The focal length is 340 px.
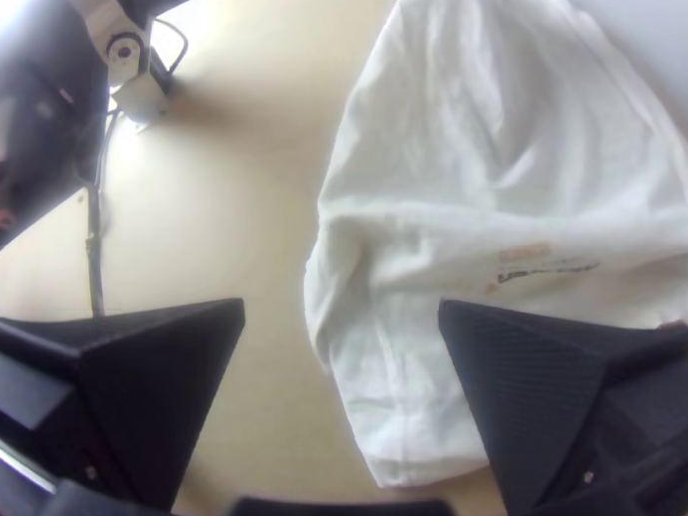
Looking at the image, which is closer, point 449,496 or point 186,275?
point 449,496

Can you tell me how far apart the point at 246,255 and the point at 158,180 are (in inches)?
5.52

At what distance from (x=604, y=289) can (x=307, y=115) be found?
0.31 m

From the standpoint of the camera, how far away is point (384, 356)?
220 millimetres

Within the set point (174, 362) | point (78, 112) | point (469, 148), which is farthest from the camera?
point (78, 112)

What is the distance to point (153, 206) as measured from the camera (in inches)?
11.80

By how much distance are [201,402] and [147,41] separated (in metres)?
0.36

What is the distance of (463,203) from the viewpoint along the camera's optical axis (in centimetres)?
25.6

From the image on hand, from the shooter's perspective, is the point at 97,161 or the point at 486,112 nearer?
the point at 486,112

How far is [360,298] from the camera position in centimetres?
23.4

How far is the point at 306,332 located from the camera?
0.25 m

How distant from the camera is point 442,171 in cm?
26.5

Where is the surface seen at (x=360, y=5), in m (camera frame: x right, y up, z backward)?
(0.023, 0.337, -0.366)

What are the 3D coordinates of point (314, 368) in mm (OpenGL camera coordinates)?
(-22, -81, -241)

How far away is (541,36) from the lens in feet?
1.04

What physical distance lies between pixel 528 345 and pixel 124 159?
416 mm

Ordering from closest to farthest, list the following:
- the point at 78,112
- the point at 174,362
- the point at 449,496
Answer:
1. the point at 174,362
2. the point at 449,496
3. the point at 78,112

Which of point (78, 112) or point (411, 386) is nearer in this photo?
point (411, 386)

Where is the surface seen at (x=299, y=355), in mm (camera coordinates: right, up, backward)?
(-33, -73, -245)

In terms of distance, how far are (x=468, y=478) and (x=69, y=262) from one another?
17.17 inches

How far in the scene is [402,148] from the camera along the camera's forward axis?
26.8 cm

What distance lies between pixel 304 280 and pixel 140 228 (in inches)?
7.19

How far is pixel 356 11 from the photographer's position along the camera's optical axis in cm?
36.2
